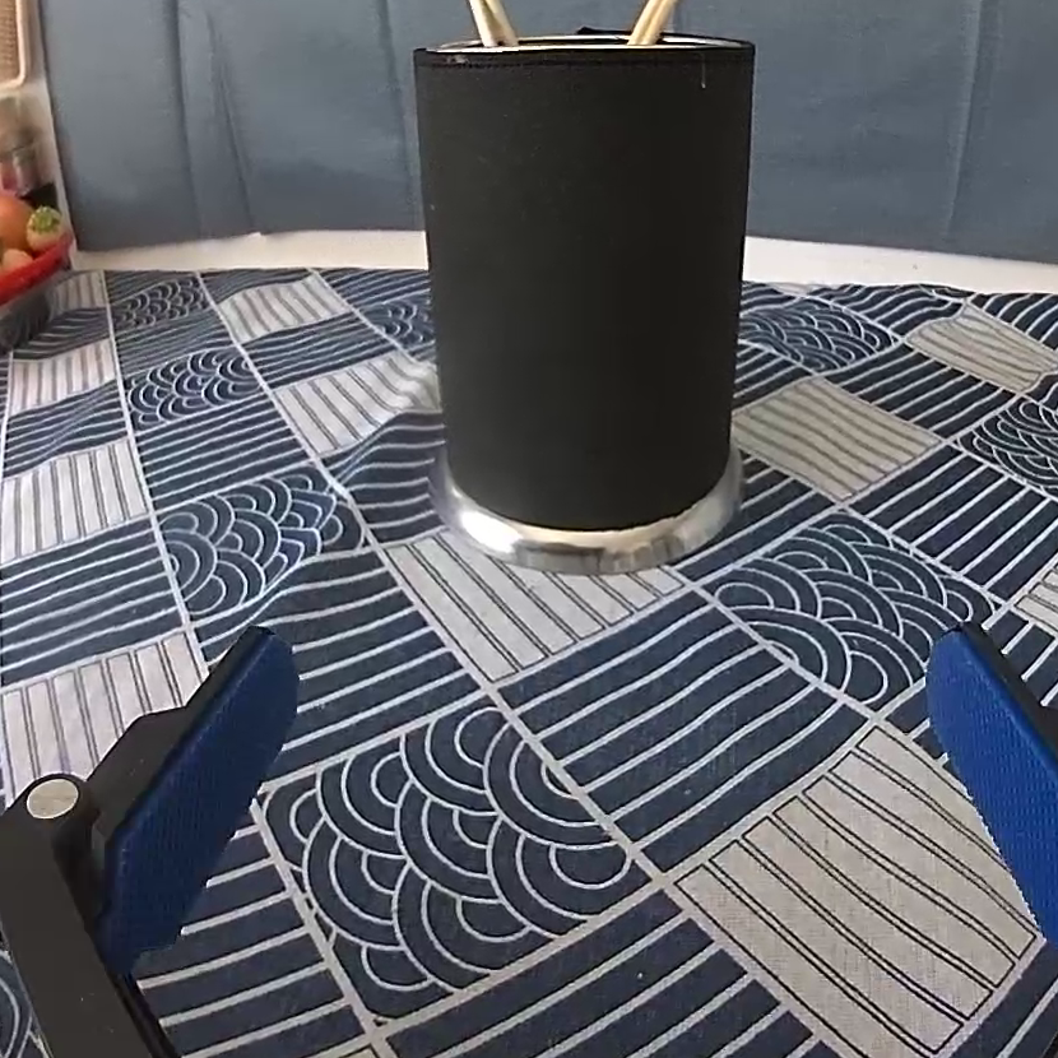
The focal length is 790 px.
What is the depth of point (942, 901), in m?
0.142
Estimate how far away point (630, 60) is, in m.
0.185
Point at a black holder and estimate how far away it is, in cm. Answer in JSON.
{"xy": [586, 171], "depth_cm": 19.7}
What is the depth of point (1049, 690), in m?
0.195
